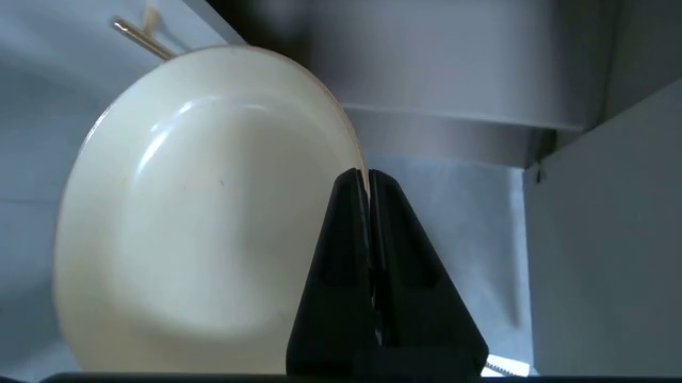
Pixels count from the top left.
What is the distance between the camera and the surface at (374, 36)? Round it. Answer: Somewhere near 52 cm.
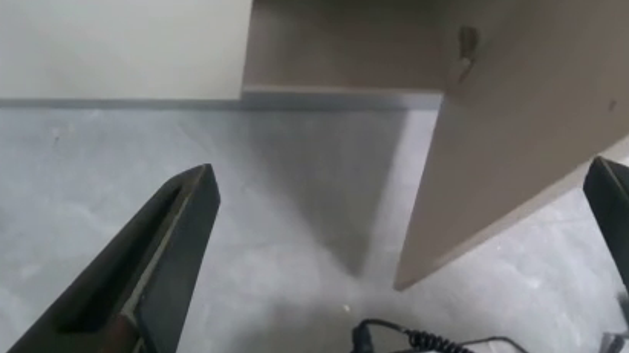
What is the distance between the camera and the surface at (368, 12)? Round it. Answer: Somewhere near 91 cm.
